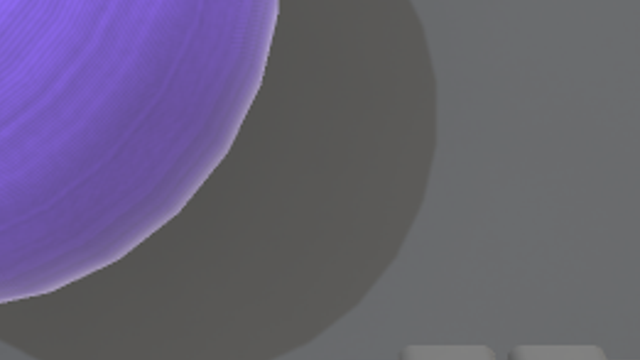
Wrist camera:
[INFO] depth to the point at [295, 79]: 6.0 inches.
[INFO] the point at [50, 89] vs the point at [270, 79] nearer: The point at [50, 89].
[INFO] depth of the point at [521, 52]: 6.0 inches.
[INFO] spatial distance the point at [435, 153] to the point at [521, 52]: 0.7 inches.
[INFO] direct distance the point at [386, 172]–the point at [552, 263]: 1.0 inches.
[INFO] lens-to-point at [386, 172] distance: 6.0 inches.
